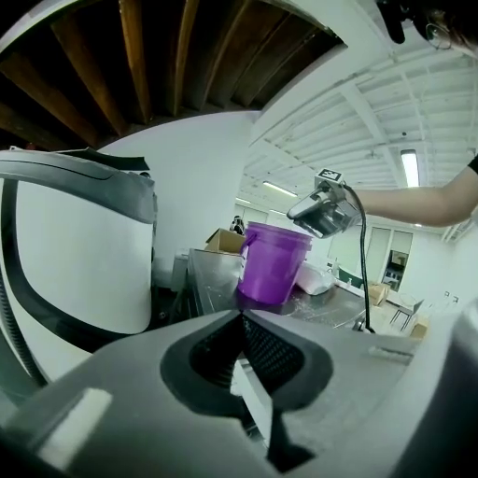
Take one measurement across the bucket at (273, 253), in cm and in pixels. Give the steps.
Physical span ≈ 12.8 cm
Opposite edges: (241, 257), (297, 271)
Span in pixels = √((297 − 241)² + (271 − 257)²) = 58 px
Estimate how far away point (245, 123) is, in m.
1.450
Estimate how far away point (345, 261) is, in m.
4.818
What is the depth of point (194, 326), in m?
0.081
